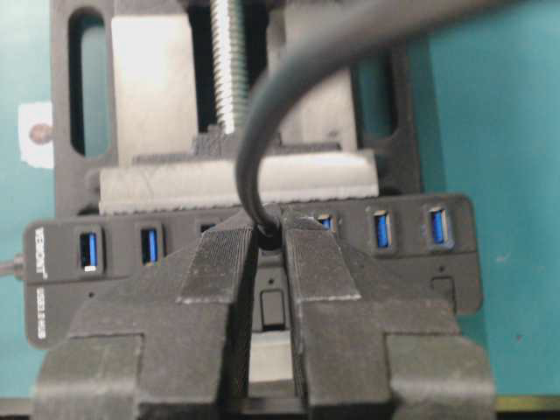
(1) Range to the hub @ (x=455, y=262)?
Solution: 0.206 m
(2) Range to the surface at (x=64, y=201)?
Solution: 0.249 m
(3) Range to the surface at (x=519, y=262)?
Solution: 0.264 m
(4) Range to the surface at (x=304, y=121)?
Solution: 0.236 m
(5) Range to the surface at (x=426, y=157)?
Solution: 0.266 m
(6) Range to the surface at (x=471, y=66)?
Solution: 0.273 m
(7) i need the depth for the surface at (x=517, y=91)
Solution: 0.273 m
